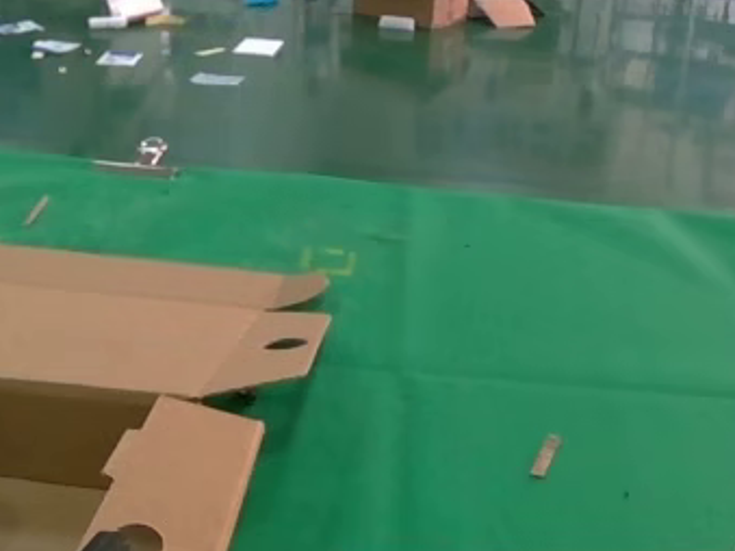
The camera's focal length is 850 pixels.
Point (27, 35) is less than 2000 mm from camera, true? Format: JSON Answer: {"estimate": false}
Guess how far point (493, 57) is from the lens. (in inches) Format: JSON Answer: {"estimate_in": 145.1}
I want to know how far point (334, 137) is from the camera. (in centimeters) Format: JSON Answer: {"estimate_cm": 285.5}
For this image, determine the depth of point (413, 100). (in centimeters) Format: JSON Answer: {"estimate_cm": 317.8}
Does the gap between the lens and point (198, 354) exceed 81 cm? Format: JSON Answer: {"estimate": false}
